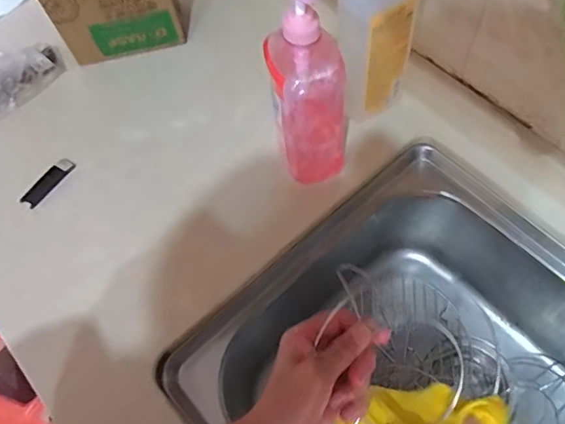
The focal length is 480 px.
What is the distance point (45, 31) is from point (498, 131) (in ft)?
2.510

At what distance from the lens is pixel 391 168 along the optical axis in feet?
2.089

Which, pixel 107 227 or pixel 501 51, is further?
pixel 107 227

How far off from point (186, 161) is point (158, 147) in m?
0.041

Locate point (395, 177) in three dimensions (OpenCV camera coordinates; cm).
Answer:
(15.7, -4.7, 64.3)

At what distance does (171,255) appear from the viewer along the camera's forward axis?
575 millimetres

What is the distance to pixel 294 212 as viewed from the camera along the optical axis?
23.27 inches

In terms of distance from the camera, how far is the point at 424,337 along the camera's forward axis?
686mm

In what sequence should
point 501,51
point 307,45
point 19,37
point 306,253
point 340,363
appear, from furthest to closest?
point 19,37, point 306,253, point 501,51, point 307,45, point 340,363

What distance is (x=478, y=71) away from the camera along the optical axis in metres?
0.566

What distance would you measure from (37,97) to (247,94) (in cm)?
29.4

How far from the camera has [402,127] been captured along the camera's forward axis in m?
0.635

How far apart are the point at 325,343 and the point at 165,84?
48.9 cm

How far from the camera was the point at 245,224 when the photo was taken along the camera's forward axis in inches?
23.16

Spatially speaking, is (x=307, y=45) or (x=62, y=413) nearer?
(x=307, y=45)

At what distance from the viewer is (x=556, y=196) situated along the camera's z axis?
1.819 ft

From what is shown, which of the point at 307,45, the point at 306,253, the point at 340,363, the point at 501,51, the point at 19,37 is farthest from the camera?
the point at 19,37

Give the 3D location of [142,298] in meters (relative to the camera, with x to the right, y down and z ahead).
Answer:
(-0.153, 0.096, 0.560)

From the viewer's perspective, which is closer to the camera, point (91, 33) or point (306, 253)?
point (306, 253)

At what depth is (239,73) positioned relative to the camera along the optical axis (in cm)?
71.4

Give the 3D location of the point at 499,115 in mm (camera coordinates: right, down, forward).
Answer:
(278, -122, 586)

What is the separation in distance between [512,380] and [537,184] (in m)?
0.286

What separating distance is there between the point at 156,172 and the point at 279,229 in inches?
7.20
